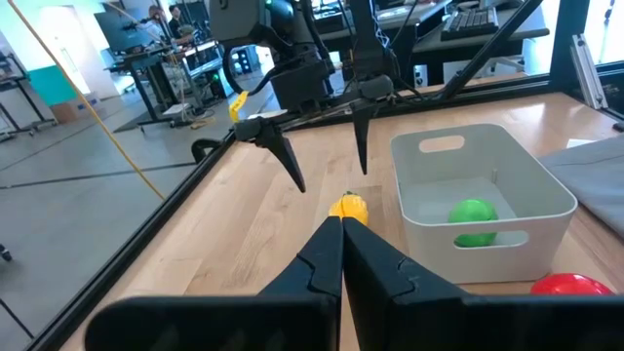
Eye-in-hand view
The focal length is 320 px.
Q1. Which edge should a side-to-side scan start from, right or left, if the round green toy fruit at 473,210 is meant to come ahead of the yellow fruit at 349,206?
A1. right

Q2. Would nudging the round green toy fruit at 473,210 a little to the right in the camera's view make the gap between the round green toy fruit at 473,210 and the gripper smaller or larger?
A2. larger

